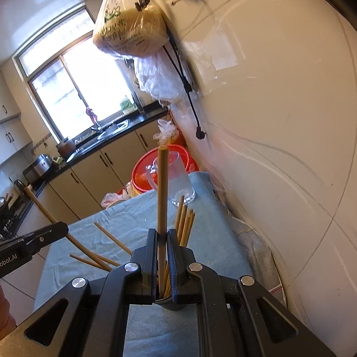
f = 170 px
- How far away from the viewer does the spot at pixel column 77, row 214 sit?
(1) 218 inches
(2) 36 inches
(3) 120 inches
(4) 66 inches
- (4)
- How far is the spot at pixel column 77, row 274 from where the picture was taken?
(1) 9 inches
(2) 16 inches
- (2)
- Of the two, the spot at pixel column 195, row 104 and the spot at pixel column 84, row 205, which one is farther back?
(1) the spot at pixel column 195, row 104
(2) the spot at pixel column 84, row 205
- (2)
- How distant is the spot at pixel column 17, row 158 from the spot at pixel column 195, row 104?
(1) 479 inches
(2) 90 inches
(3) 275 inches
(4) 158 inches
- (2)
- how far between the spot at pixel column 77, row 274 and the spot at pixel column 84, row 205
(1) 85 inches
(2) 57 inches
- (2)
